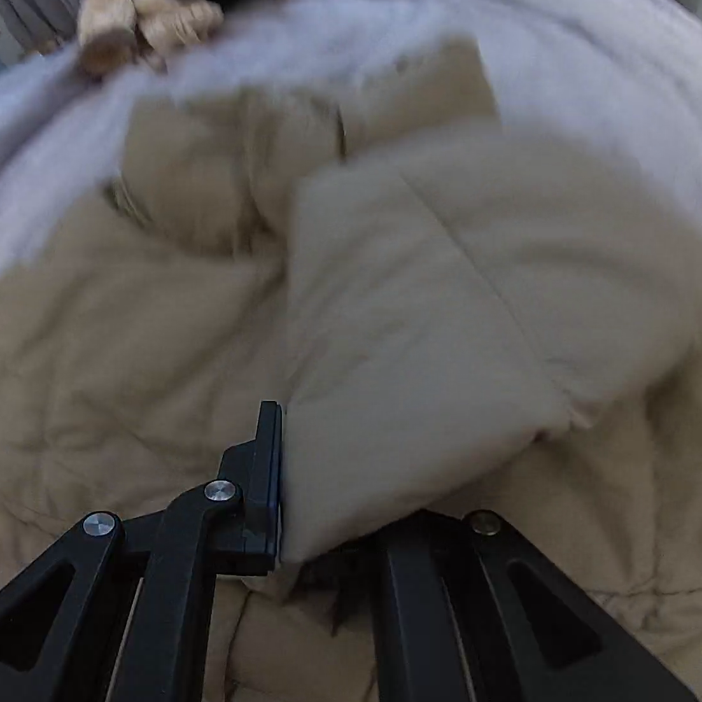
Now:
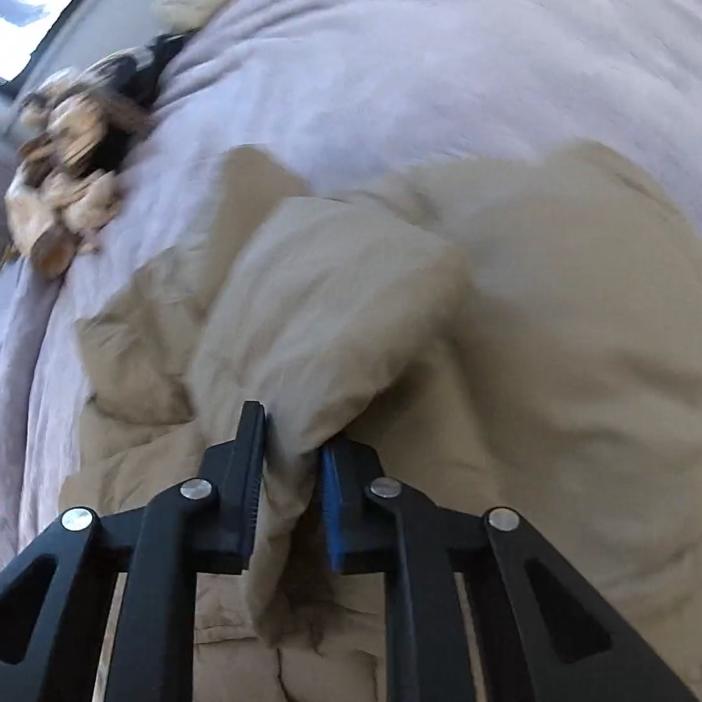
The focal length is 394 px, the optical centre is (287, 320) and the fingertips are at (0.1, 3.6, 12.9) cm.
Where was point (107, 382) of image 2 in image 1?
[150, 176]
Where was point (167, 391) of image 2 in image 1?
[235, 213]
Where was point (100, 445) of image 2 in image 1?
[93, 243]
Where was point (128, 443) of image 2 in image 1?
[137, 252]
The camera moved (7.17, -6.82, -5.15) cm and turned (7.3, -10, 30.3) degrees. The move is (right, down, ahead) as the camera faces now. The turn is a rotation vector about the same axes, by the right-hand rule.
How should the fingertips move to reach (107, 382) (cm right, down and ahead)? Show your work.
Same point in image 1: (150, 176)
Lens distortion: too large to triangulate
Depth ≈ 28.1 cm
Right of the camera ≈ -13.9 cm
Down from the camera ≈ 4.8 cm
From the fingertips = (right, down, depth) - fingertips = (-13.9, 4.8, 28.1) - (0.1, 3.6, 12.9) = (-14.0, 1.2, 15.2) cm
If I closed now, would that point be between the fingertips? no
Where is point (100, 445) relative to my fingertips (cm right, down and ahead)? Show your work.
Same point in image 1: (93, 243)
Lens distortion: too large to triangulate
Depth ≈ 29.7 cm
Right of the camera ≈ -16.0 cm
Down from the camera ≈ 10.6 cm
From the fingertips = (right, down, depth) - fingertips = (-16.0, 10.6, 29.7) - (0.1, 3.6, 12.9) = (-16.1, 7.0, 16.8) cm
If I closed now, would that point be between the fingertips? no
